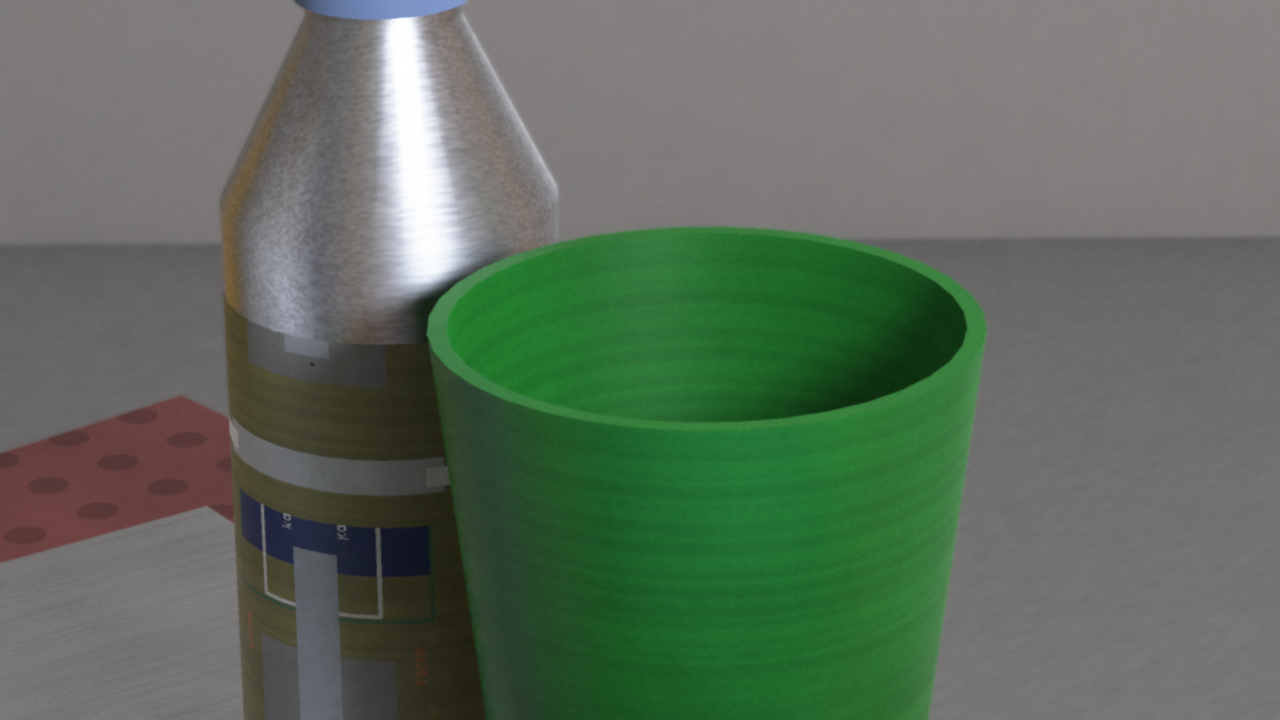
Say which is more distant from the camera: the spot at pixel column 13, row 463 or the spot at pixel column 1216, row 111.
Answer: The spot at pixel column 1216, row 111 is the more distant one.
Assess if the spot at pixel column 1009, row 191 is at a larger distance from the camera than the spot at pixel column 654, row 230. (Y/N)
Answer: Y
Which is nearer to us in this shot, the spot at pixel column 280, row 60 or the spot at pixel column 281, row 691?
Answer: The nearer one is the spot at pixel column 281, row 691.
